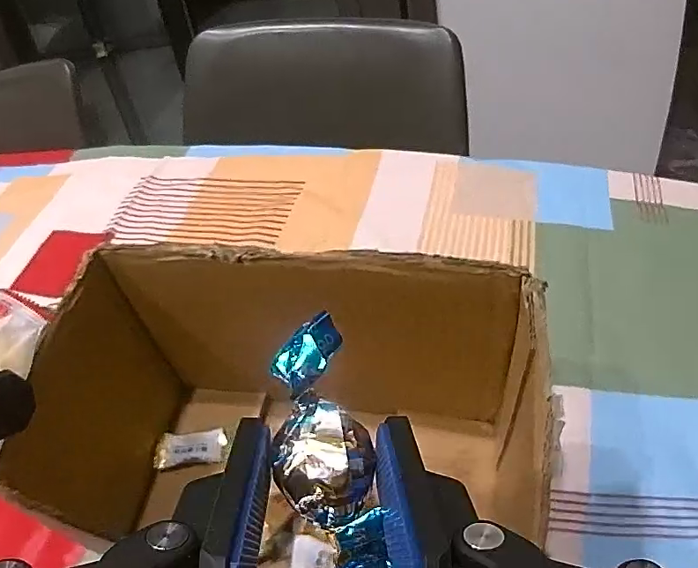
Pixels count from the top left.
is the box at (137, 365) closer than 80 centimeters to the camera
yes
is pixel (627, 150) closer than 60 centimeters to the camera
no
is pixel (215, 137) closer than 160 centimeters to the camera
yes
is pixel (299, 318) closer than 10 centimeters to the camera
no
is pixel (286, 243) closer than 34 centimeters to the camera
no
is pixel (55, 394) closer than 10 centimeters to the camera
no
